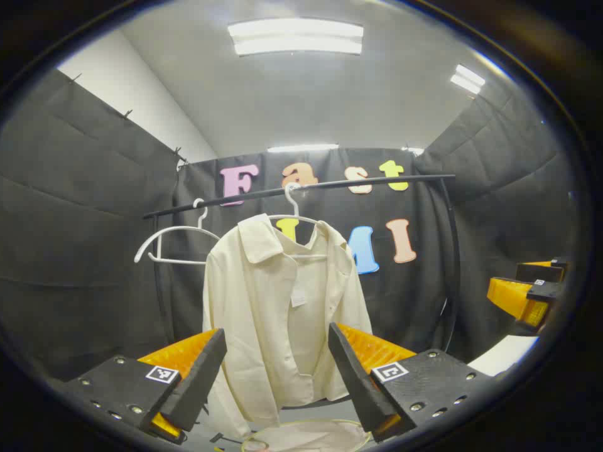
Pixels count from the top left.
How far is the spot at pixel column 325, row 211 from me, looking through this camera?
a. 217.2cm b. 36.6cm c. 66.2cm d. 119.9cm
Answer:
d.
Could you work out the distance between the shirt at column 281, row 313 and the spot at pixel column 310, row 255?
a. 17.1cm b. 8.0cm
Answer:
a.
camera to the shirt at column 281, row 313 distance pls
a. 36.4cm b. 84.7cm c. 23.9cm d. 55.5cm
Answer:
a.
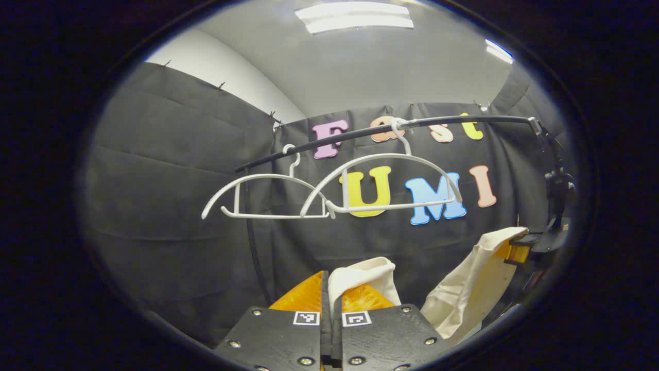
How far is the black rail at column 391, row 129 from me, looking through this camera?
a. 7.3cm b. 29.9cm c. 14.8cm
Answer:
b.
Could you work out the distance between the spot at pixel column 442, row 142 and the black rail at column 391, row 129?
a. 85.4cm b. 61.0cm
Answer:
a.
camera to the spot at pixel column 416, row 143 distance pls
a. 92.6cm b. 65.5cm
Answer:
a.
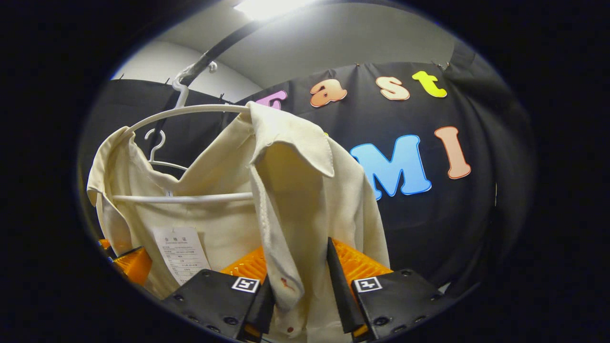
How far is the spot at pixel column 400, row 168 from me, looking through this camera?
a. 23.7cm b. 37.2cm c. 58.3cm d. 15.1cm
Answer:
c.
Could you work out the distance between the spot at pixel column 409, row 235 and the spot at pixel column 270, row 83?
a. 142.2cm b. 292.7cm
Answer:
b.
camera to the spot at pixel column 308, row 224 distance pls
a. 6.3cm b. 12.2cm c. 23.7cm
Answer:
b.
